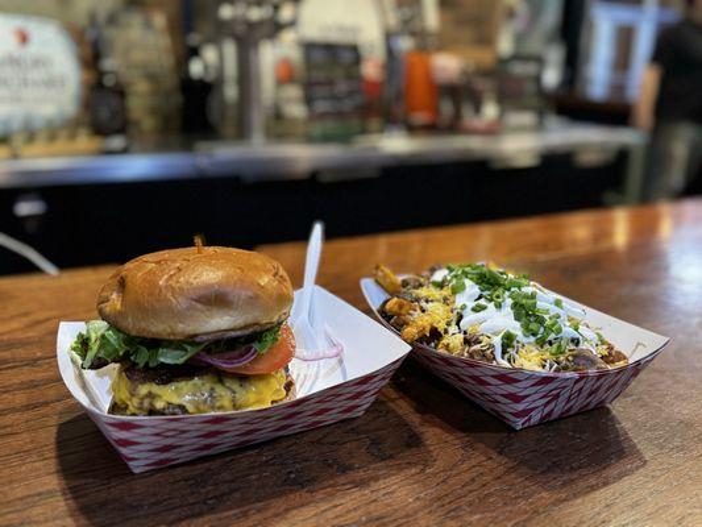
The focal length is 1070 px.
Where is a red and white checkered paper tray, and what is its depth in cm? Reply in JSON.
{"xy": [249, 427], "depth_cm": 57.3}
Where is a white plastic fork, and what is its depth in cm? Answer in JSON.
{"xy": [308, 289], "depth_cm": 71.0}
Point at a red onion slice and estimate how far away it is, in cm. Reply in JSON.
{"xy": [227, 359], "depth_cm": 57.6}
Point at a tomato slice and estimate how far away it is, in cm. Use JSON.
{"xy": [270, 356], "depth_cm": 59.1}
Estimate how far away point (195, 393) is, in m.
0.569
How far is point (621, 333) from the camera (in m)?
0.682
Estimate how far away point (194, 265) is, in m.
0.581
